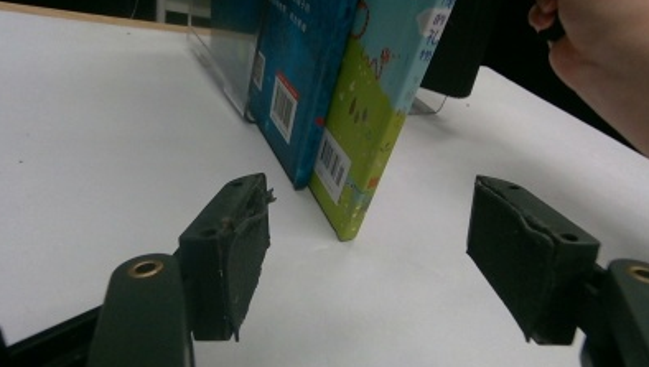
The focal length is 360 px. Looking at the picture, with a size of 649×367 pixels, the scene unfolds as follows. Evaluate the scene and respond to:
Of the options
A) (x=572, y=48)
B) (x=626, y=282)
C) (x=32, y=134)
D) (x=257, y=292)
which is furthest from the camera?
(x=572, y=48)

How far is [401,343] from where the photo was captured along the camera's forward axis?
16.4 cm

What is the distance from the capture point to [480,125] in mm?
421

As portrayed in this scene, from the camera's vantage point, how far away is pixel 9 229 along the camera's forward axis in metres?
0.154

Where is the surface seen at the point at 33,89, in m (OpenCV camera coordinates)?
(-0.188, -0.061, 0.235)

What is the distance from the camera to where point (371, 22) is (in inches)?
6.20

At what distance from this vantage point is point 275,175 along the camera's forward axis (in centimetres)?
23.6

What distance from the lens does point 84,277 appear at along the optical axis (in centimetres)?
14.7

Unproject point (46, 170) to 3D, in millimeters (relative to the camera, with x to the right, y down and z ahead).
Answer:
(-141, -7, 185)

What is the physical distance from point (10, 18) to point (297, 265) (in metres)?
0.324

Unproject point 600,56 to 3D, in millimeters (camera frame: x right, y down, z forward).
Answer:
(195, -90, 244)

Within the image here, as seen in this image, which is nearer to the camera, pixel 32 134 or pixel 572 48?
pixel 32 134

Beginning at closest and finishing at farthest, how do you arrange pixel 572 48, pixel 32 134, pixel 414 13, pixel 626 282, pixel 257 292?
1. pixel 626 282
2. pixel 414 13
3. pixel 257 292
4. pixel 32 134
5. pixel 572 48

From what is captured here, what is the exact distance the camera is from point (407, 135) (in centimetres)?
34.1

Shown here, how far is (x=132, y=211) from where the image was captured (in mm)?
179

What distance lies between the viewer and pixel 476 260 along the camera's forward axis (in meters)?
0.099

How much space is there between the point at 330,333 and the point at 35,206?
14.6cm

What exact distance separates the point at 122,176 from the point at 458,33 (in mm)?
294

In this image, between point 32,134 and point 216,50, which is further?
point 216,50

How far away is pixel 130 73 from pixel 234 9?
0.099m

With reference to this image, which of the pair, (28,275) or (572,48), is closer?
(28,275)
